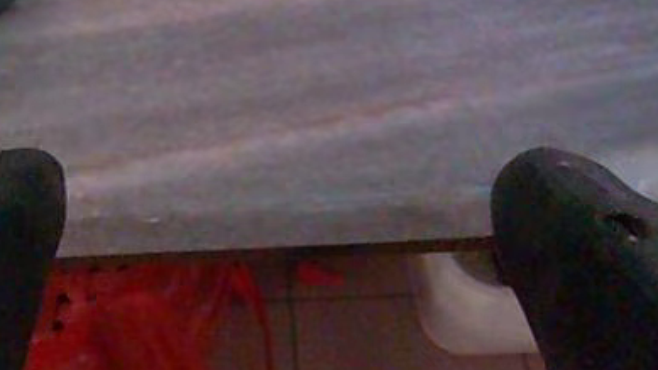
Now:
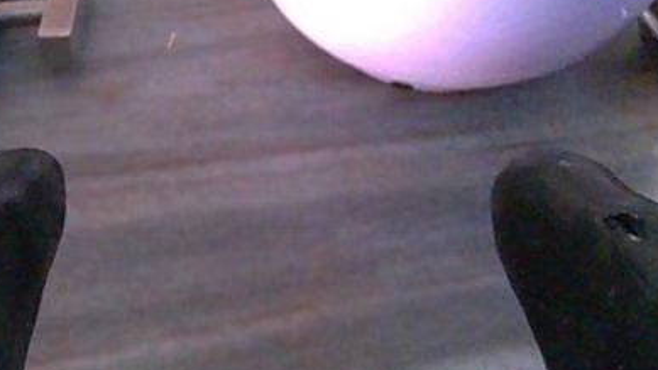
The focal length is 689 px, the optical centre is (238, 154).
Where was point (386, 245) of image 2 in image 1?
[533, 33]
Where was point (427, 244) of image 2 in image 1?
[582, 31]
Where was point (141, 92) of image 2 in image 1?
out of view
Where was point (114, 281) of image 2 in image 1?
[218, 73]
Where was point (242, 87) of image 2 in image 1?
out of view
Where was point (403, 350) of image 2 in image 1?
[564, 141]
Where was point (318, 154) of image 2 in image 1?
out of view
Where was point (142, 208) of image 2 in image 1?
out of view
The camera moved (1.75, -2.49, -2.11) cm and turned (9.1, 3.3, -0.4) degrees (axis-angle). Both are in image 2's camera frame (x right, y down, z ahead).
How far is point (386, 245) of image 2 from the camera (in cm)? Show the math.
Match in image 1: (533, 33)
Lens distortion: small
Corrected for the turn = (533, 33) rotated by (-9.1, -3.3, 0.4) degrees = (484, 147)
Shift in x = 484 - 386 = 98 px
Pixels from centre = 484 - 238 = 246 px
Depth = (focal length * move right - pixels from centre * move ahead) / shift = (689 * 1.75 - 246 * (-2.11)) / 98 = (1205.75 - (-519.06)) / 98 = 1724.81 / 98 = 17.6 cm
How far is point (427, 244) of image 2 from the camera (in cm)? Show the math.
Match in image 1: (582, 31)
Lens distortion: small
Corrected for the turn = (582, 31) rotated by (-9.1, -3.3, 0.4) degrees = (529, 146)
Shift in x = 529 - 427 = 102 px
Pixels from centre = 529 - 238 = 291 px
Depth = (focal length * move right - pixels from centre * move ahead) / shift = (689 * 1.75 - 291 * (-2.11)) / 102 = (1205.75 - (-614.01)) / 102 = 1819.76 / 102 = 17.8 cm
